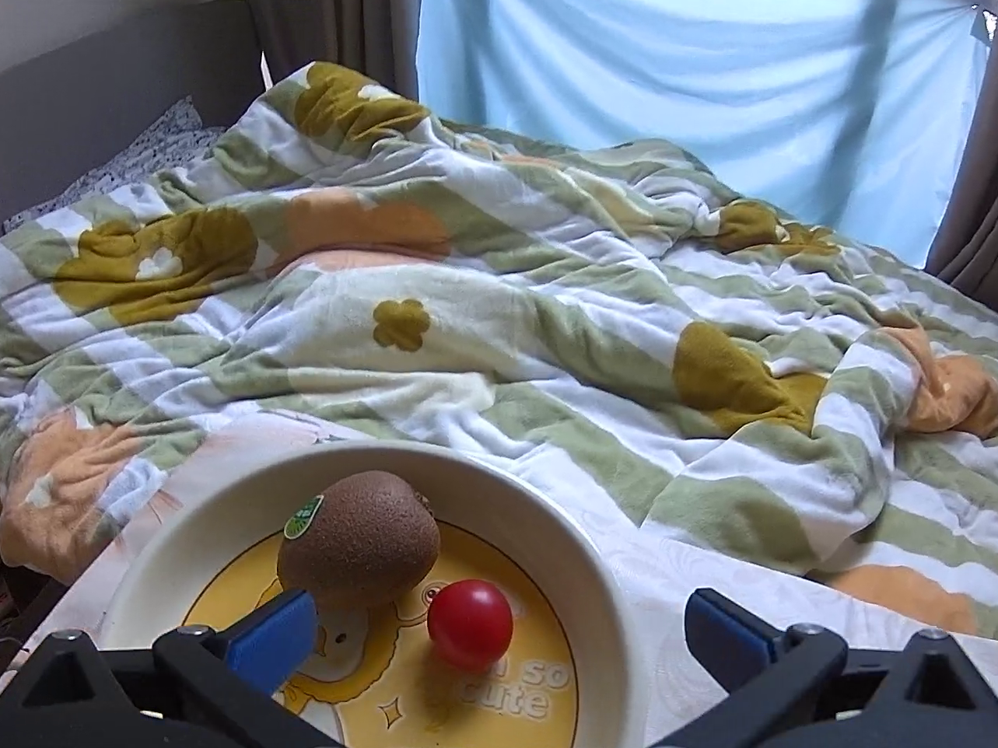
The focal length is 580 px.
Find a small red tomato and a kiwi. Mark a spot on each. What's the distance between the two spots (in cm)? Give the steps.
Small red tomato: at (469, 616), depth ≈ 19.0 cm
Kiwi: at (365, 542), depth ≈ 19.4 cm
Difference in the image plane ≈ 4.3 cm
Depth difference = 19.4 − 19.0 = 0.4 cm
Total distance = √(difference in the image plane² + depth difference²) = √(4.3² + 0.4²) = 4.3 cm
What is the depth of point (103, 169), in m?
0.82
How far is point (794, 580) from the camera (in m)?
0.25
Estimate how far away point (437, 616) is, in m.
0.19
